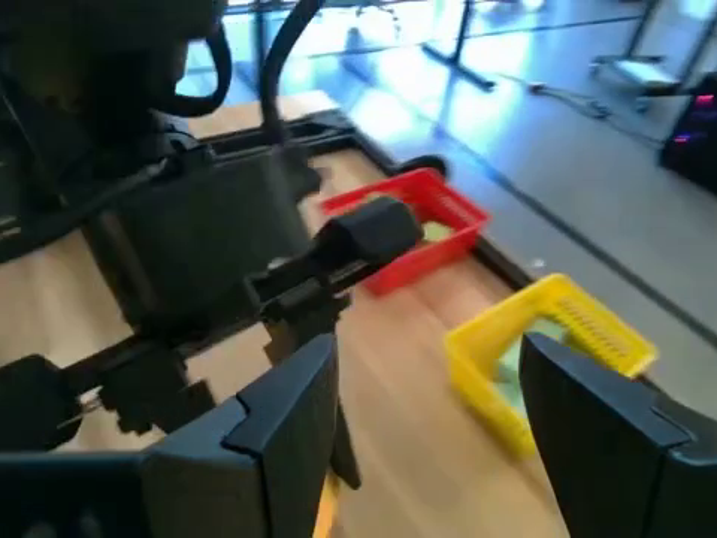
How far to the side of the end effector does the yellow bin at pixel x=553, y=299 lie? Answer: 146 mm right.
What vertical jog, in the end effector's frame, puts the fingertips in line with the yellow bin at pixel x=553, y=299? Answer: 133 mm down.
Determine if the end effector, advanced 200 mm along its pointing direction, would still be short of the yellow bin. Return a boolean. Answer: True
